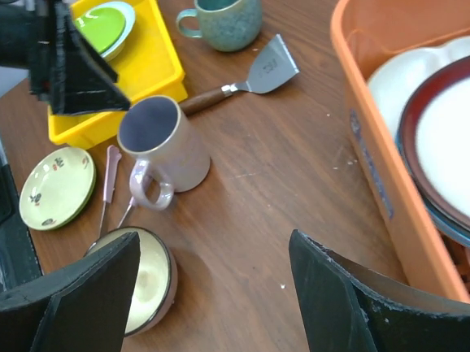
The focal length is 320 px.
If the lavender mug were shoved to the right across the picture, would it head toward the edge or the middle? the middle
Which of the gripper's sides, right or left, faces the lavender mug from the wrist camera's view? left
Gust hitting the plastic bin located at (371,32) on its outward-facing side: would it move left or right in the photo? left
Pushing it toward the image centre, which direction does the plastic bin located at (371,32) go: right or left? left
